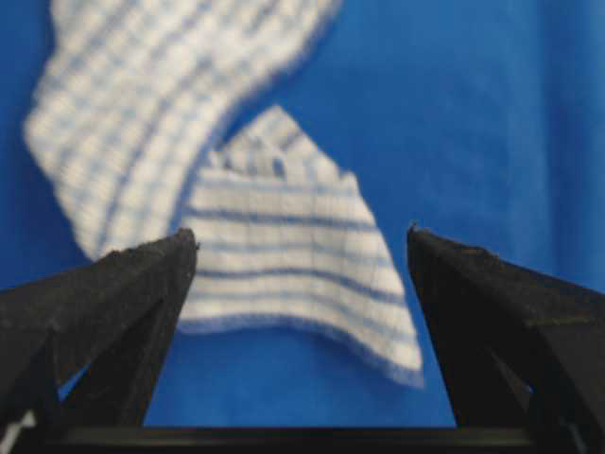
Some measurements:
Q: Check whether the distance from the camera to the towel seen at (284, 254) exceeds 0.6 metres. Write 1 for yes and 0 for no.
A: 0
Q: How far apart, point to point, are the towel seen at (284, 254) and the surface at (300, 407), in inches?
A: Approximately 2.6 inches.
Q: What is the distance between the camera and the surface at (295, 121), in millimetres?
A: The camera is 281 millimetres from the surface at (295, 121).
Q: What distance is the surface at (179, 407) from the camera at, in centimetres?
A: 25.7 centimetres.
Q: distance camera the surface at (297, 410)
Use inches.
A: It's 10.0 inches away.
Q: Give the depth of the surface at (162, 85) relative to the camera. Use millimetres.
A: Its depth is about 278 millimetres.
